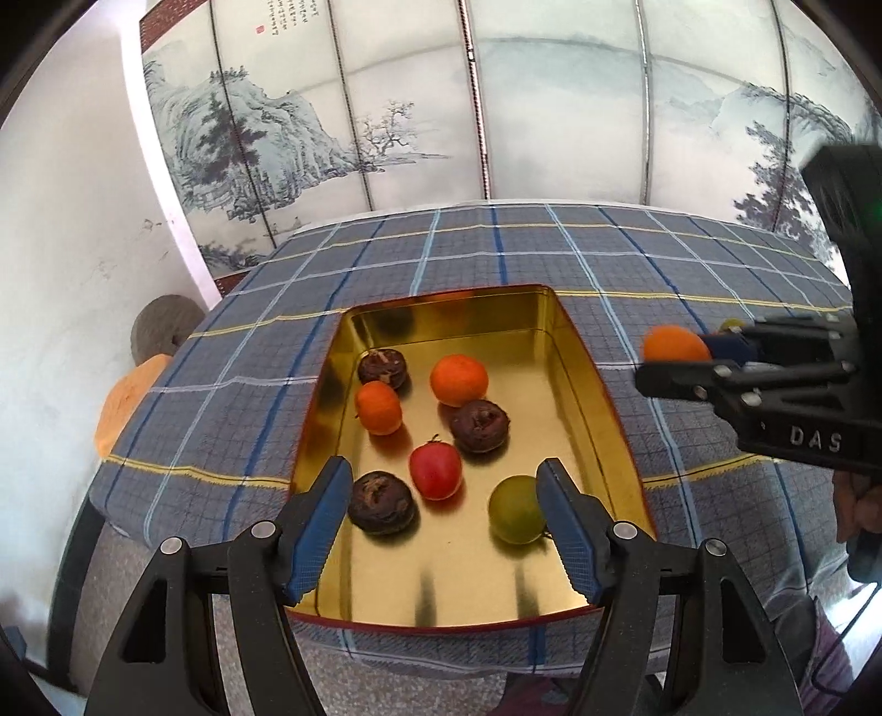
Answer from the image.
### If the gripper fingers can only open to 2.5 inches, is the red fruit at (x=436, y=463) too wide to fit between them?
1: No
2: Yes
1

### Which vertical direction in the frame gets the gold tin tray at (x=445, y=573) over to the red fruit at (x=436, y=463)?
1: up
2: down
1

### Considering the location of the gold tin tray at (x=445, y=573), what displacement along the camera's left/right, up/down and forward/back would the green fruit at (x=512, y=508) need to reach it?
1: right by 1.3 inches, down by 1.7 inches, forward by 0.2 inches
2: left by 1.3 inches, down by 1.7 inches, forward by 0.2 inches
3: left by 1.3 inches, up by 1.7 inches, forward by 0.2 inches
4: right by 1.3 inches, up by 1.7 inches, forward by 0.2 inches
2

